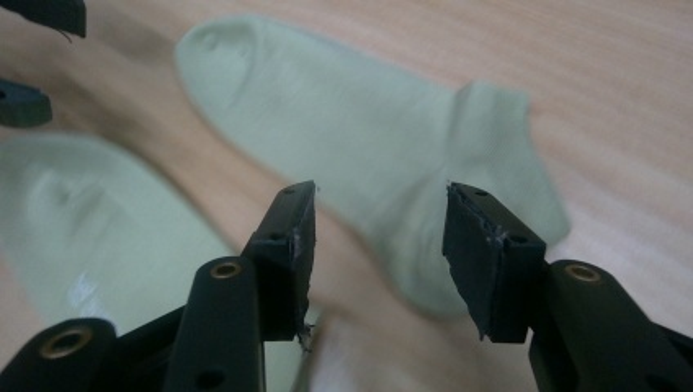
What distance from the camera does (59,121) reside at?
0.191m

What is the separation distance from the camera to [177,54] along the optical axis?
7.72 inches

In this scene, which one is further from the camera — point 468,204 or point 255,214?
point 255,214

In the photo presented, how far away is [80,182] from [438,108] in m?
0.174

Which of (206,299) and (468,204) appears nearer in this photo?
(206,299)

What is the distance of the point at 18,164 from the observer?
0.171 m

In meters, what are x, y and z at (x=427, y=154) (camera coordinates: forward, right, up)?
(0.158, 0.036, 0.018)

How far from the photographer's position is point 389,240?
14.7cm

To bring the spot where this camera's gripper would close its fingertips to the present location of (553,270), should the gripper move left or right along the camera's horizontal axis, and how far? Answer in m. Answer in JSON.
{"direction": "right", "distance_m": 0.032}

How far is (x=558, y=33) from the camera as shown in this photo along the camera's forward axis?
0.170 metres

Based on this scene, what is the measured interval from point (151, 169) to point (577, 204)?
0.631 ft

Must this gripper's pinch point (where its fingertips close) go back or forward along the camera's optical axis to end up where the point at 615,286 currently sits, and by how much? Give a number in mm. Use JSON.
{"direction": "back", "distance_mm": 48}

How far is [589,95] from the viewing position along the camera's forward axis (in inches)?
6.20

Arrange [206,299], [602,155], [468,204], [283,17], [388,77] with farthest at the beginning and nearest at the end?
[283,17]
[388,77]
[602,155]
[468,204]
[206,299]

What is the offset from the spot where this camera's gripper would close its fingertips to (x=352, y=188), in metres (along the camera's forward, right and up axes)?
(0.045, -0.006, 0.010)

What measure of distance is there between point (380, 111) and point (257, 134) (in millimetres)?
60

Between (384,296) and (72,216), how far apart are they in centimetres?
14.7

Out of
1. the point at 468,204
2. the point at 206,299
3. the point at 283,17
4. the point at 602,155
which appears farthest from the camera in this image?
the point at 283,17

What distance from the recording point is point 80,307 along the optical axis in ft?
0.494

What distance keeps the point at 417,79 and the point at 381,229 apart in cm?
7.6

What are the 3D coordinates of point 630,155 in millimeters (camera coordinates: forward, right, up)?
(147, 118, 17)

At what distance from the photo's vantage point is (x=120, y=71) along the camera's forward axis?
0.198 meters

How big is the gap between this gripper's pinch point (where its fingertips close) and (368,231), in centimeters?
3.8

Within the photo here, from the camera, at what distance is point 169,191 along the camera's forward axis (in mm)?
165

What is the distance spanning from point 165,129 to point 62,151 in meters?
0.050

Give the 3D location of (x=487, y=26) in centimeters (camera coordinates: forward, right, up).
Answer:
(17.6, 7.1, 8.4)

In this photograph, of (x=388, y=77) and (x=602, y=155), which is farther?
(x=388, y=77)
